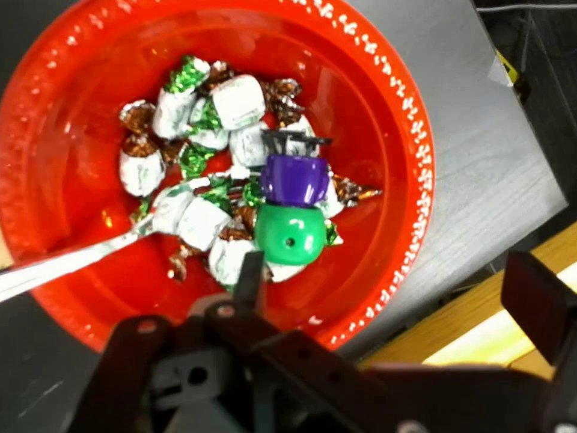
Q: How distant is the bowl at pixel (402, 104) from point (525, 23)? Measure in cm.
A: Roughly 105.8 centimeters in a straight line.
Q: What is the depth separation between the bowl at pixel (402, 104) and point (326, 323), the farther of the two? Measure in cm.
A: By about 3.2 centimeters.
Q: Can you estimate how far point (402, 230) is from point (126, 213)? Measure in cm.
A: About 12.6 centimeters apart.
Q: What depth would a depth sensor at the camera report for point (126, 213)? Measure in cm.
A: 20.6 centimeters or so.
